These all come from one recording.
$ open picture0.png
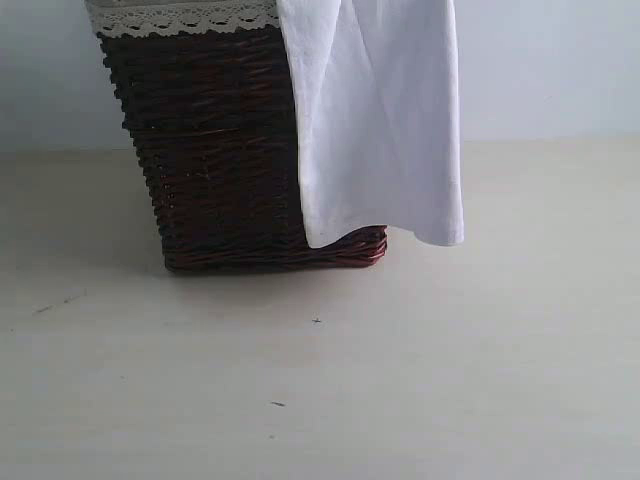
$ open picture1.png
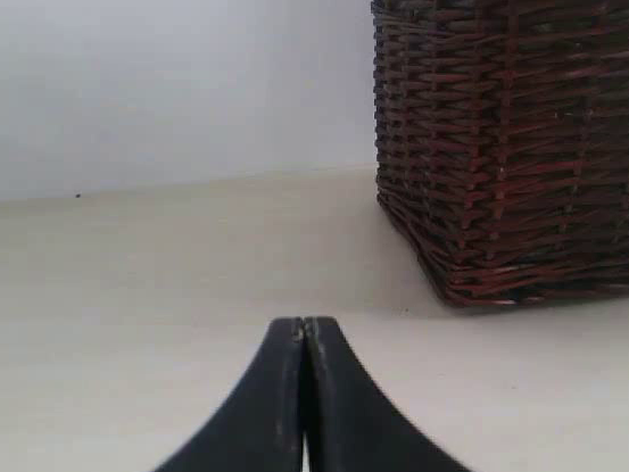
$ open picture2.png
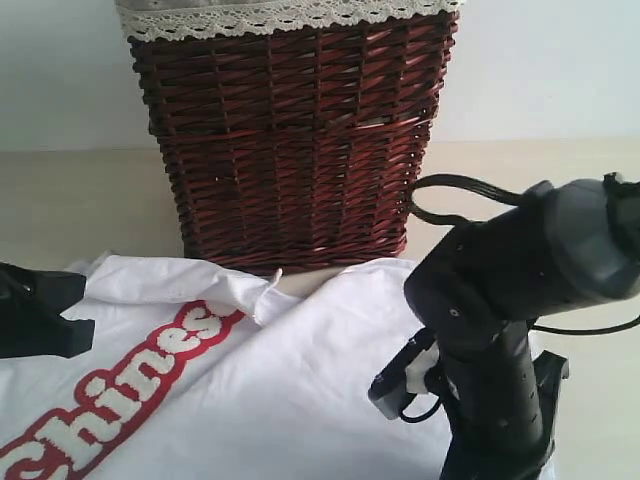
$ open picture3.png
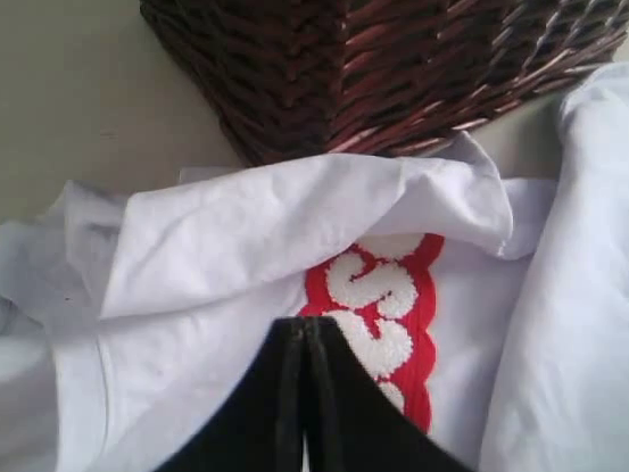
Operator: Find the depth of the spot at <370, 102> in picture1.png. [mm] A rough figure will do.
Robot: roughly 662 mm
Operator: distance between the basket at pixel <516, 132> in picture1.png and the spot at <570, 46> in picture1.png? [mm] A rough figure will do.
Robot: roughly 59 mm
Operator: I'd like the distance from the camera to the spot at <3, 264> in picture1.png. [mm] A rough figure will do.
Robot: roughly 548 mm
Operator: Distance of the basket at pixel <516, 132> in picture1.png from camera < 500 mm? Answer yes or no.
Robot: yes
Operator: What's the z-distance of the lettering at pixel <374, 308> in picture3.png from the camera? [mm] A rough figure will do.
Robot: roughly 287 mm
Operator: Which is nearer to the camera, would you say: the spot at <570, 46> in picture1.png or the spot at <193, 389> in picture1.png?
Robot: the spot at <570, 46> in picture1.png
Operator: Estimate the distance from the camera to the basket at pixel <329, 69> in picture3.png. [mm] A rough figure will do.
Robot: roughly 240 mm
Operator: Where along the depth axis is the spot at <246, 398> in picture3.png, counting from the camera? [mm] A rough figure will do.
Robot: roughly 84 mm
